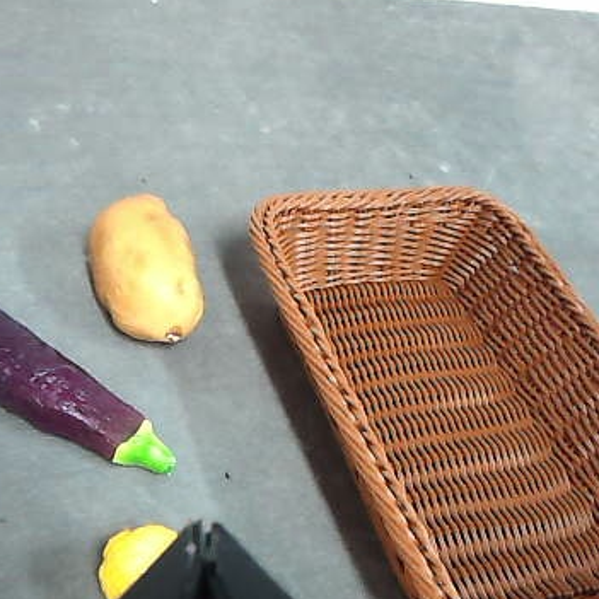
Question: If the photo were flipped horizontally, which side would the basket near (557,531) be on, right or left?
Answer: Left

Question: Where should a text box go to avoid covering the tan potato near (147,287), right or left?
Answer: Right

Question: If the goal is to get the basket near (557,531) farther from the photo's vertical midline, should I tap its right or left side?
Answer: Left

